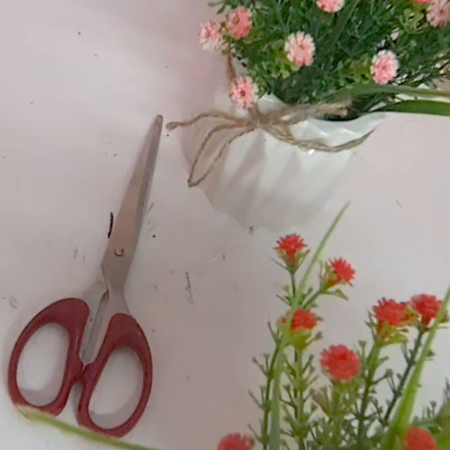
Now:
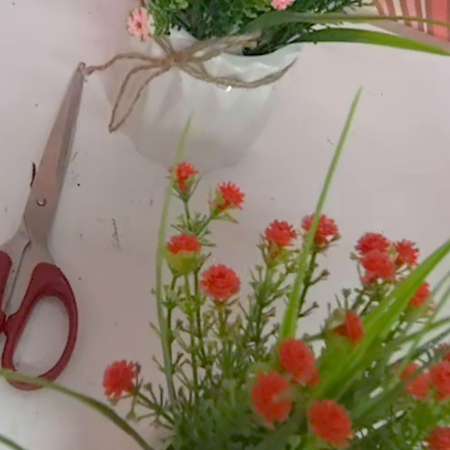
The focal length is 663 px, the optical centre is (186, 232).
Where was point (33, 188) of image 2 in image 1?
[110, 238]
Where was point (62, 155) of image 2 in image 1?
[139, 206]
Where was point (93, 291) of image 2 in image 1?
[167, 344]
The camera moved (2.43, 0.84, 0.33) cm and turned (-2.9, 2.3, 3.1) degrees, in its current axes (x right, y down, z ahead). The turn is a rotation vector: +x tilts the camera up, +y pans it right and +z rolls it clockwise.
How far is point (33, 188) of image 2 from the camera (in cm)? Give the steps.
In image 1: (110, 238)
Lens distortion: small
Corrected for the turn = (110, 238) rotated by (2.9, -2.3, -3.1) degrees = (82, 209)
Disparity in x = 82 - 33 = 49 px
Pixels from centre = 82 - 186 = -104 px
Depth = (focal length × move right - pixels from centre × move ahead) / disparity = (663 × 2.43 - (-104) × 0.33) / 49 = (1611.09 - (-34.32)) / 49 = 1645.41 / 49 = 33.6 cm
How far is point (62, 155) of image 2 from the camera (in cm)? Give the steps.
In image 1: (139, 206)
Lens distortion: small, but non-square pixels can throw off triangulation
Estimated depth ≈ 34.5 cm
